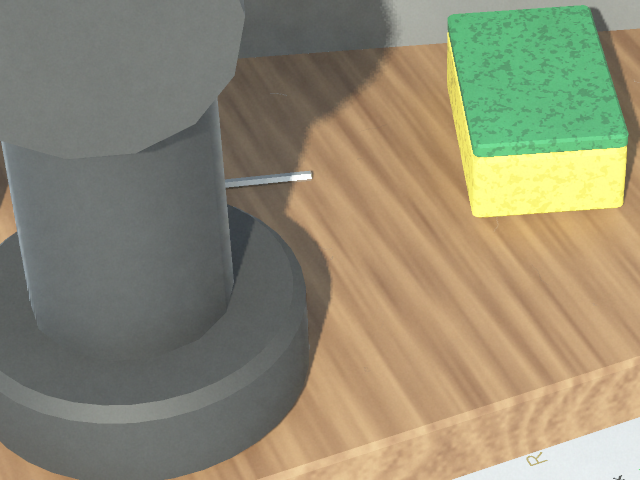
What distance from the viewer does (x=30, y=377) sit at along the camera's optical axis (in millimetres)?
625

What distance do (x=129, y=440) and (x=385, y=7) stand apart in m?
0.259

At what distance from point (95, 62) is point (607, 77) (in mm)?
260

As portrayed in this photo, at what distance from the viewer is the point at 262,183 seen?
74.9 centimetres

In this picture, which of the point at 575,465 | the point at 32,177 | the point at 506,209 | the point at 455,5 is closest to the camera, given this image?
the point at 32,177

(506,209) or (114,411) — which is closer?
(114,411)

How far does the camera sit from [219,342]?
2.079 feet

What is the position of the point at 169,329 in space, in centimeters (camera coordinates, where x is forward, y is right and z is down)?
(62.6, -4.7, 2.8)

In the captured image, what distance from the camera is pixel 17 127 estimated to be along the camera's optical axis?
55.0 centimetres

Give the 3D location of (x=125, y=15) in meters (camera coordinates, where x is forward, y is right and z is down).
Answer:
(0.530, -0.052, -0.060)

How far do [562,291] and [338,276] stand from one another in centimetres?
8.0

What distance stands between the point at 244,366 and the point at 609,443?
946mm

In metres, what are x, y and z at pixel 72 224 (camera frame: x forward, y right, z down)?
(0.595, -0.074, -0.005)

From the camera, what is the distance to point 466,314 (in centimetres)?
69.1

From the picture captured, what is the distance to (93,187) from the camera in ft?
1.916

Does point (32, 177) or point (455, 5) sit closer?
point (32, 177)

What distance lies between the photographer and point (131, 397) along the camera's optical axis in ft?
2.021

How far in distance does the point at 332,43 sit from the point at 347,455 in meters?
0.228

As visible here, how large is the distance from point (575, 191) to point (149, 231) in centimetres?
19.2

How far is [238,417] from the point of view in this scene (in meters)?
0.629

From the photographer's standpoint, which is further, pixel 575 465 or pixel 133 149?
pixel 575 465

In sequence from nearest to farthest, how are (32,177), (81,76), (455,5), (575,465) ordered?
1. (81,76)
2. (32,177)
3. (455,5)
4. (575,465)

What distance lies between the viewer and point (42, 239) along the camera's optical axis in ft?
1.991
